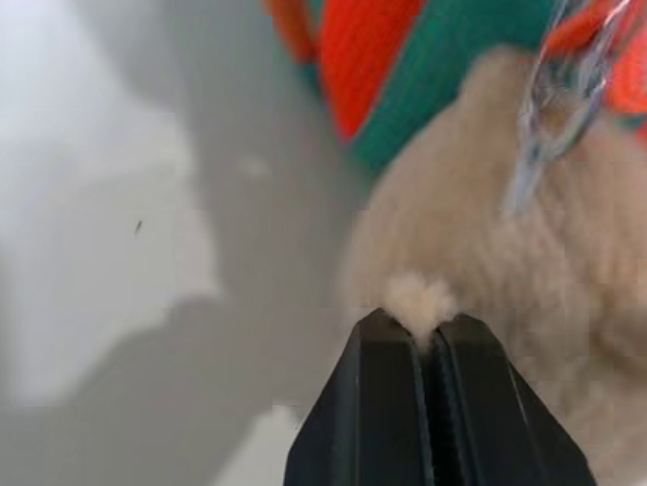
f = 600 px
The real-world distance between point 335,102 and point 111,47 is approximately 0.076m.
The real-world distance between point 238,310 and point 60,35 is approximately 0.098m.
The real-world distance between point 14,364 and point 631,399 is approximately 0.129m.
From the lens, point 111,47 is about 0.181m away.
